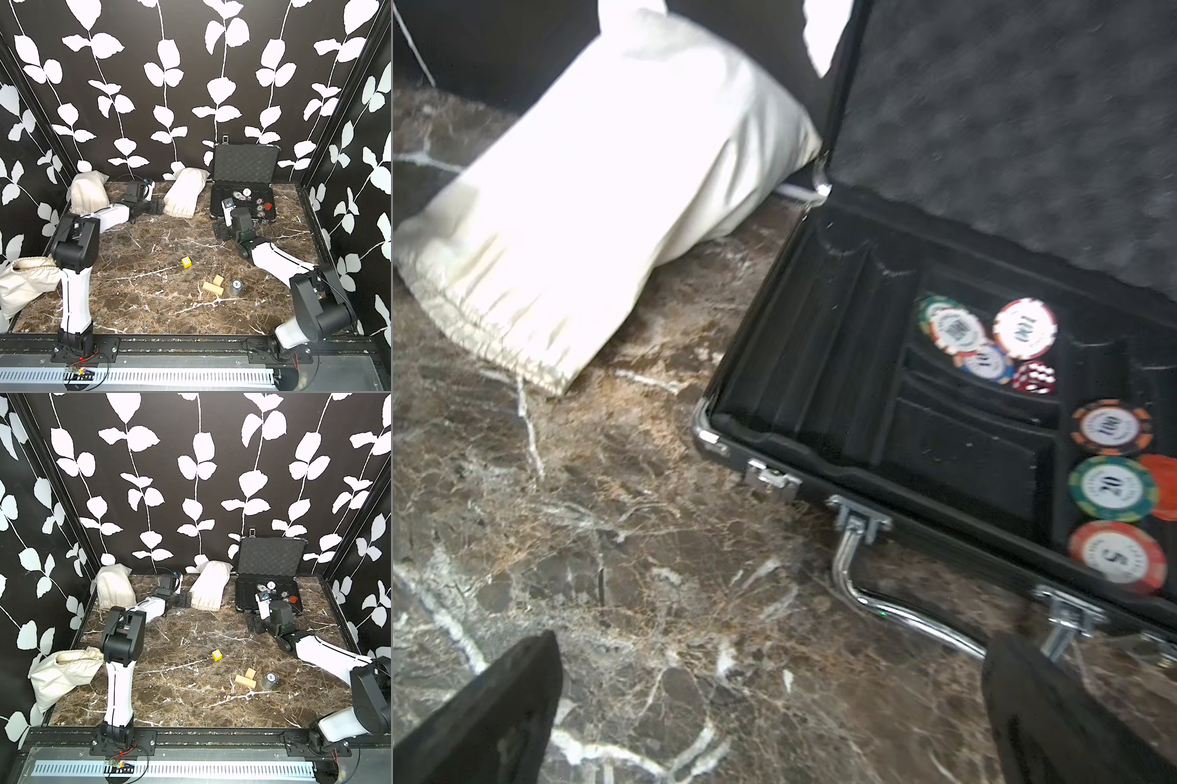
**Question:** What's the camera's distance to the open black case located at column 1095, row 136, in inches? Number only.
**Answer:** 10.9

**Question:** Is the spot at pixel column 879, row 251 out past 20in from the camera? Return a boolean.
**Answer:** False

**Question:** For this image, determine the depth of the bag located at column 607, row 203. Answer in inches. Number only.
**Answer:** 10.8

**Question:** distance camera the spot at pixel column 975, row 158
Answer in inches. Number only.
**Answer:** 11.9

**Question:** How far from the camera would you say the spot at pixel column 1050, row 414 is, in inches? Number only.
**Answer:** 11.3

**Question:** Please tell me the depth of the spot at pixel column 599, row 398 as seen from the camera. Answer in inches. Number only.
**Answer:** 10.5

